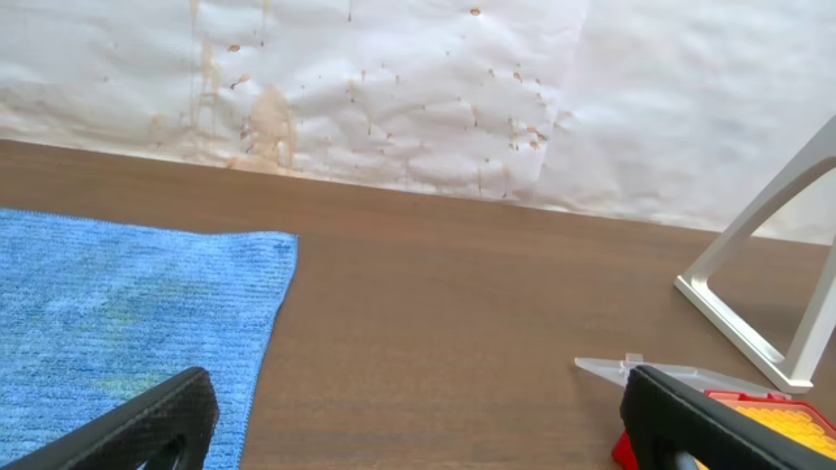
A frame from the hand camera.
To point right at the tip box at column 771, row 411, the image-frame shift for the gripper is down.
Straight-line range from the fingertips to the cloth at column 119, row 328: 30.5cm.
To center on the tip box at column 771, row 411, the arm must translate right.
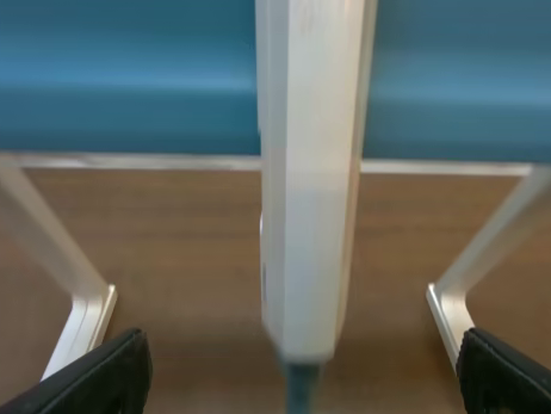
To point right at the white pipette at column 304, row 198, the image-frame shift for the gripper is up.
